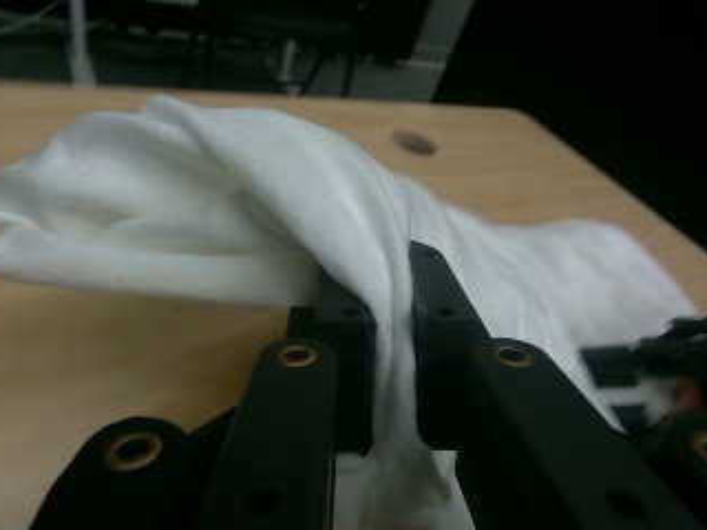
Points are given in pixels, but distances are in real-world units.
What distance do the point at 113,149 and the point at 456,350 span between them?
94 millimetres

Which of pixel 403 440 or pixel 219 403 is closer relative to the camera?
pixel 403 440

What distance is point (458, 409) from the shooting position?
83 mm

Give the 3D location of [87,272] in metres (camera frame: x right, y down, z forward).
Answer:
(-0.060, 0.002, 0.104)

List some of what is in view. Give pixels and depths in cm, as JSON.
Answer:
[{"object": "worktop", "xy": [29, 341], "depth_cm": 21.1}]

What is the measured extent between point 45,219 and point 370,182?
0.077 metres

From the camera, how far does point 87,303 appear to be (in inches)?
9.24

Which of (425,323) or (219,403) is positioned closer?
(425,323)

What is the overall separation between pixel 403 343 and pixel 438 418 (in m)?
0.014

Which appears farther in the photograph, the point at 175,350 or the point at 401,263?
the point at 175,350

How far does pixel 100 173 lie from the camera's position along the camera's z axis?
11.2cm

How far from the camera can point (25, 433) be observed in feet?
0.600

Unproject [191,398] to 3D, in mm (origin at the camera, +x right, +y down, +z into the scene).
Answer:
(-74, 61, 215)

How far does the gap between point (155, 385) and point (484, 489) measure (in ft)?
0.598

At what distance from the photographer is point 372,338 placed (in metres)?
0.085

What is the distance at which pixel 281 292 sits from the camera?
11.4 centimetres

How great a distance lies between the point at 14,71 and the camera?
154.3 centimetres

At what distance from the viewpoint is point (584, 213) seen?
48.3 cm
